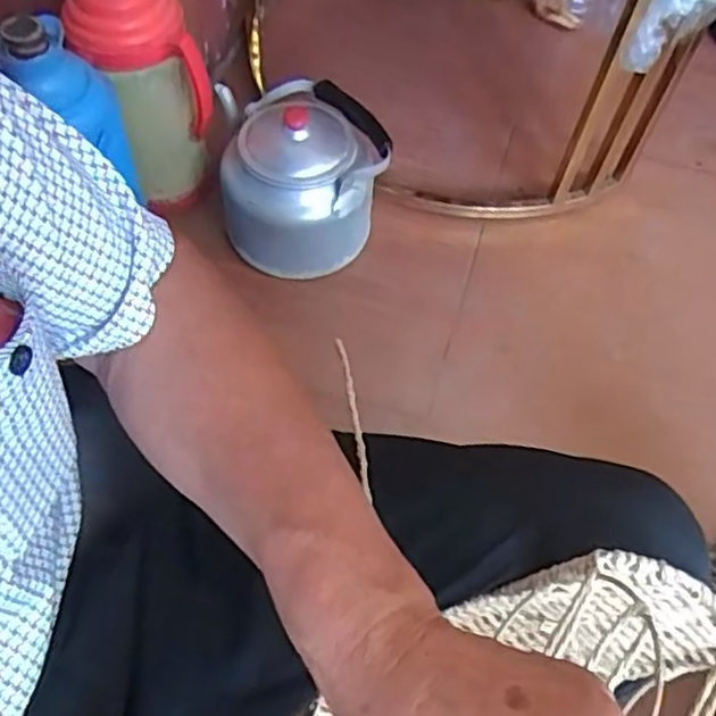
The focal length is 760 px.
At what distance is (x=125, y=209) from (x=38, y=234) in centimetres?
5.6

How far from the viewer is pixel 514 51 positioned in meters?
1.403

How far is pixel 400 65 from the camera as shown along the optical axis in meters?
1.414

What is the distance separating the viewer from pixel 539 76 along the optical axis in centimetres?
136.4

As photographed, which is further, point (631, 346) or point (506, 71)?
point (506, 71)

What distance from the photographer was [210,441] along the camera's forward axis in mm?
351

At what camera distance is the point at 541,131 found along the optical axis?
1.311 m

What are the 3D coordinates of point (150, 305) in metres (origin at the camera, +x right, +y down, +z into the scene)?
(-0.101, -0.026, 0.370)

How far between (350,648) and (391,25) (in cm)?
134.7

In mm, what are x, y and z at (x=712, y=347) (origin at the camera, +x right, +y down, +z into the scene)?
(507, -15, 1094)

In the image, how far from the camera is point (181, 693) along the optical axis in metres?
0.434

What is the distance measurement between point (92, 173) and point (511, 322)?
0.803 m

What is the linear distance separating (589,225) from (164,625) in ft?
3.129

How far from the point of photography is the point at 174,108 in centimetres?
101.4

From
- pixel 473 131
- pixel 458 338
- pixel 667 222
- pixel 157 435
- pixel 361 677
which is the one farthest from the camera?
pixel 473 131

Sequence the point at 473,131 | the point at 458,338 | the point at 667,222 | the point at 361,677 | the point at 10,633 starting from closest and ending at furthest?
the point at 361,677, the point at 10,633, the point at 458,338, the point at 667,222, the point at 473,131

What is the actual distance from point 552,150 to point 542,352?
416 millimetres

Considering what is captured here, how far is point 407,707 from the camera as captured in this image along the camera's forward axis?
0.883 feet

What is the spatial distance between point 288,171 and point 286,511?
72.3 cm

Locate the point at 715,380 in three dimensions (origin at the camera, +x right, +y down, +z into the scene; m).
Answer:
(0.493, 0.031, 1.054)

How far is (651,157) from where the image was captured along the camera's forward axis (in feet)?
4.034

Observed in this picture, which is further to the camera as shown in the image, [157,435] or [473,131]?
[473,131]

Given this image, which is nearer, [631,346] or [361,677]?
[361,677]
